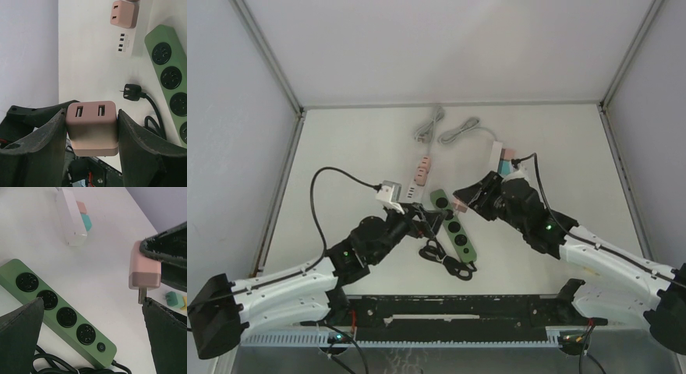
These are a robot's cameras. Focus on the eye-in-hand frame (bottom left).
Is it point x=81, y=277 or point x=160, y=365 that's farther from the camera?
point x=81, y=277
Please report the distance between the lens and point x=4, y=305. (Unit: cm)
28.4 centimeters
please estimate depth for point x=34, y=302
(Unit: cm)
13.0 centimeters
From this vantage point, how far off is point x=55, y=323? (Unit: cm)
28.4 centimeters
